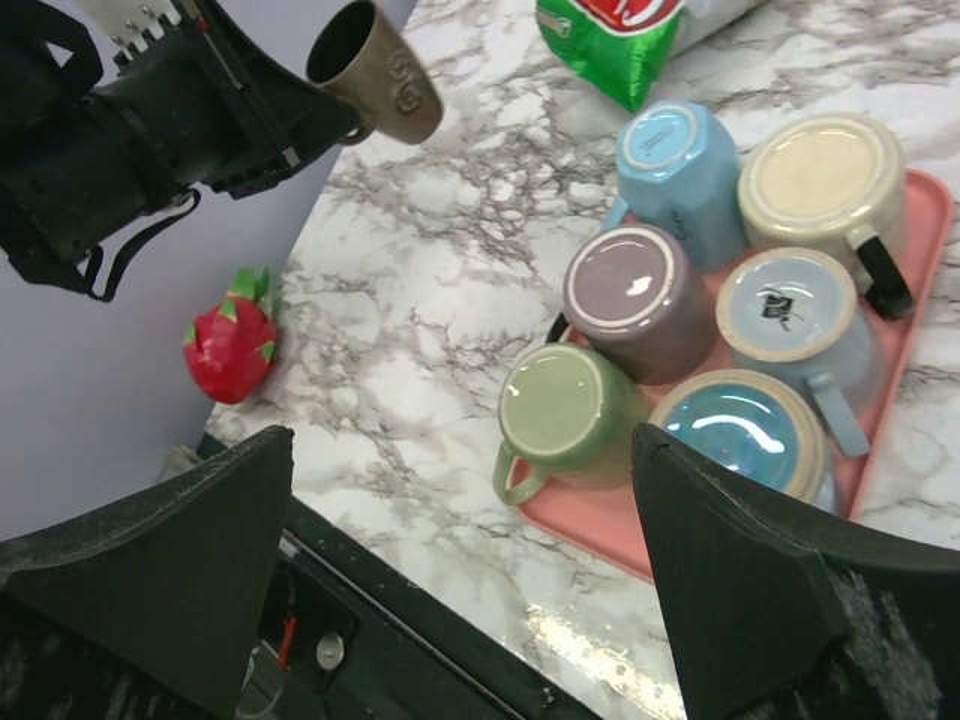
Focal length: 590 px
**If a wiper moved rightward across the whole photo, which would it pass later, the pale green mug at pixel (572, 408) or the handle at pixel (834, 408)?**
the handle

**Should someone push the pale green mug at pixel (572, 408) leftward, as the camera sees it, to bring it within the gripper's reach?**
yes

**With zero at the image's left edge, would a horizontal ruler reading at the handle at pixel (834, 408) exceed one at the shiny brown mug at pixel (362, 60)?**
yes

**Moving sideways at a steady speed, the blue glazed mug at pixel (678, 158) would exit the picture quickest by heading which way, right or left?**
right

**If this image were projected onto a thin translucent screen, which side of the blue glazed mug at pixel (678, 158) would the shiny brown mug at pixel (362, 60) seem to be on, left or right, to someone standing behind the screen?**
right

